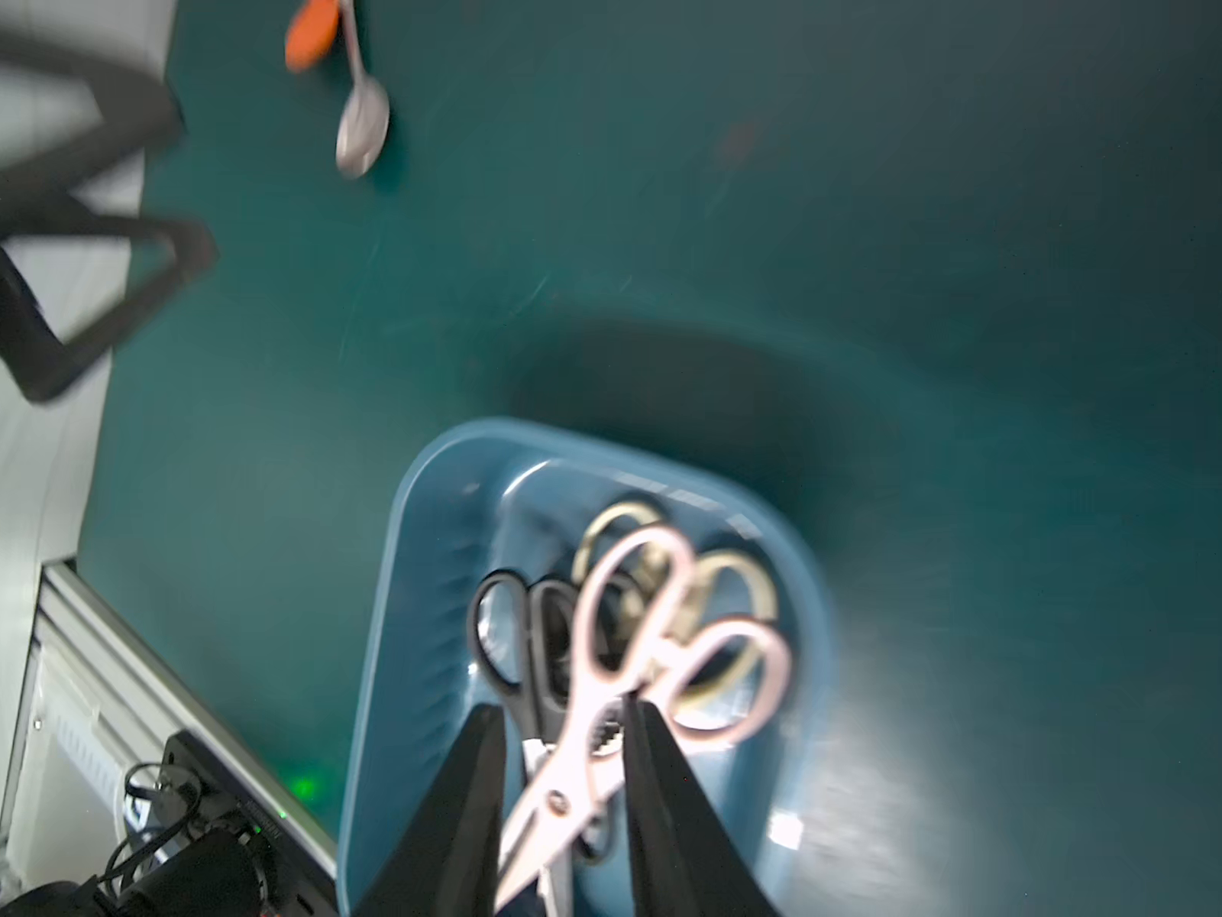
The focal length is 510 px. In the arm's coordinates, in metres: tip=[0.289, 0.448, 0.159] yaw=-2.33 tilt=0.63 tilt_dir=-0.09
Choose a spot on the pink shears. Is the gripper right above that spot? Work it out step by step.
Pink shears: pixel (642, 634)
Going straight down, the gripper lands at: (538, 747)
Offset right in the image ≈ -0.007 m, ignoring height (the point only appears right of the landing spot because of the viewpoint)
Offset up in the image ≈ -0.013 m, ignoring height (the point only appears above the landing spot because of the viewpoint)
Image right, in the arm's axes = (cos(yaw), sin(yaw)) = (cos(-2.33), sin(-2.33)) = (-0.688, -0.725)
Image up, in the arm's axes = (-sin(yaw), cos(yaw)) = (0.725, -0.688)
Move = offset right × image right + offset up × image up = -0.007 × (-0.688, -0.725) + (-0.013) × (0.725, -0.688) = (-0.005, 0.014) m
Goal = tip + move = (0.289, 0.448) + (-0.005, 0.014) = (0.284, 0.462) m
Length of the move = √((-0.005)² + 0.014²) = 0.015 m
Lined up (within 0.02 m)? 0.015 < 0.02, so yes
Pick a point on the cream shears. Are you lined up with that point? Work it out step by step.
Cream shears: pixel (736, 591)
Going straight down, the gripper lands at: (538, 747)
Offset right in the image ≈ 0.026 m
Offset up in the image ≈ 0.000 m
Image right, in the arm's axes = (cos(yaw), sin(yaw)) = (cos(-2.33), sin(-2.33)) = (-0.688, -0.725)
Image up, in the arm's axes = (-sin(yaw), cos(yaw)) = (0.725, -0.688)
Move = offset right × image right + offset up × image up = 0.026 × (-0.688, -0.725) + 0.000 × (0.725, -0.688) = (-0.018, -0.019) m
Goal = tip + move = (0.289, 0.448) + (-0.018, -0.019) = (0.271, 0.429) m
Length of the move = √((-0.018)² + (-0.019)²) = 0.026 m
Lined up (within 0.02 m)? 0.026 ≥ 0.02, so no
